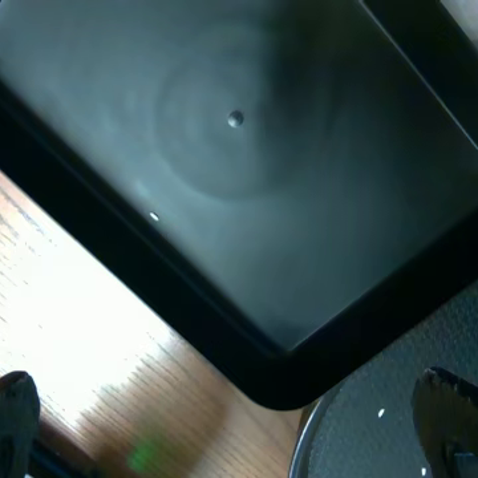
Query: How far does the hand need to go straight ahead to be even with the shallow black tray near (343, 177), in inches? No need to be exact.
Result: 6 in.
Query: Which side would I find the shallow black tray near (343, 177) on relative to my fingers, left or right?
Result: Right.
